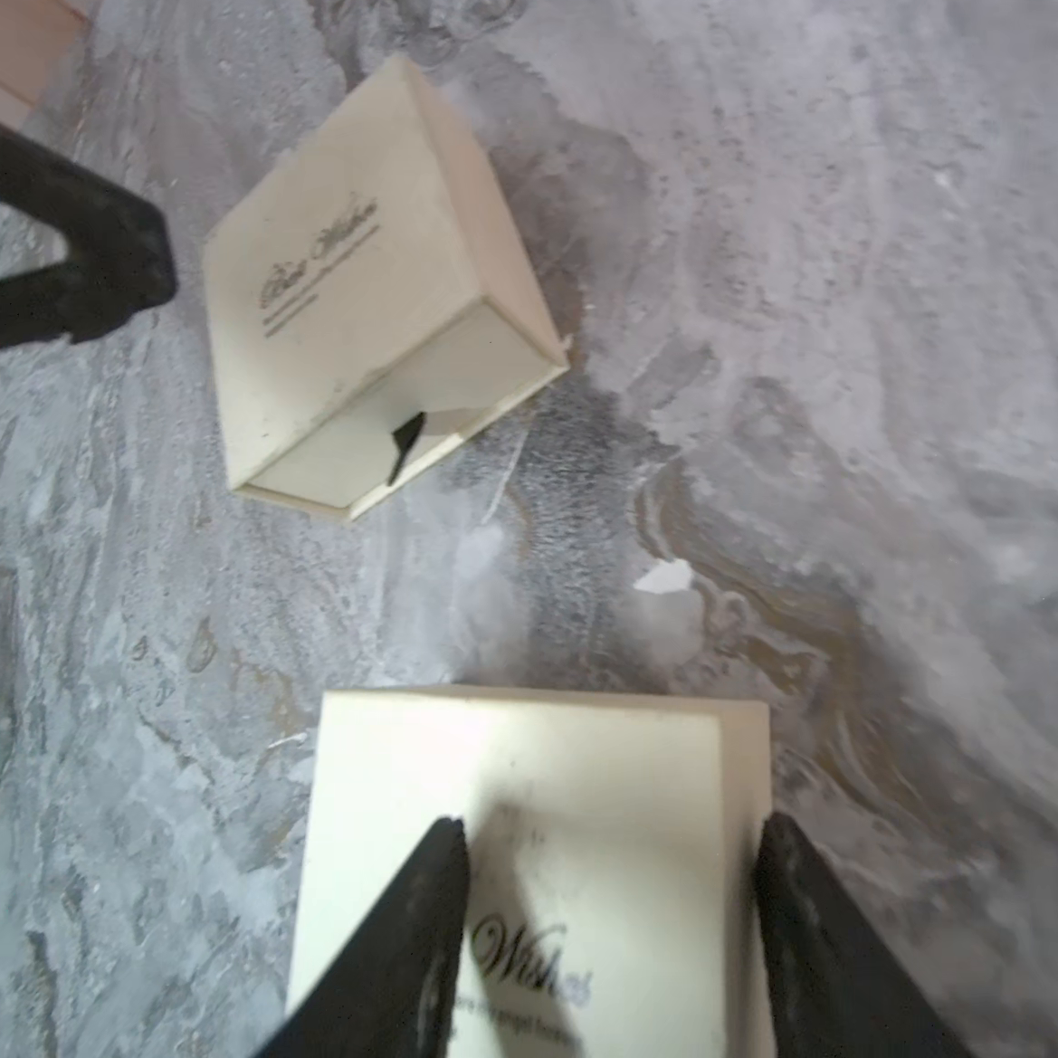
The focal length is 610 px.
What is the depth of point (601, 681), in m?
0.132
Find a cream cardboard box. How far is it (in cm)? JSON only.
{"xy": [377, 317], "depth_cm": 13.2}
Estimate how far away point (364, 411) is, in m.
0.138
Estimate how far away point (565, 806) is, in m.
0.091
